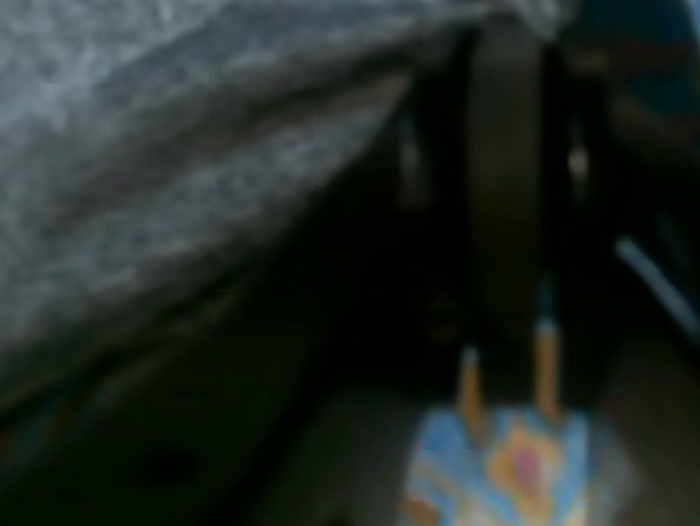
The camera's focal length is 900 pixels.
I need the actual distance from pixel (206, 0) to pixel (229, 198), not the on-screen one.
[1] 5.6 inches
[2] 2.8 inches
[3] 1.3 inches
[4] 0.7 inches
3
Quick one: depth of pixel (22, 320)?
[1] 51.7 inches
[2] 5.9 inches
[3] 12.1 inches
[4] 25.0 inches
2
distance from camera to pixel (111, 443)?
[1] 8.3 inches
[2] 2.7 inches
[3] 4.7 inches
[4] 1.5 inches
2
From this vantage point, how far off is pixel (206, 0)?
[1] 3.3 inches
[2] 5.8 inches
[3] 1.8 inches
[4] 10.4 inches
2
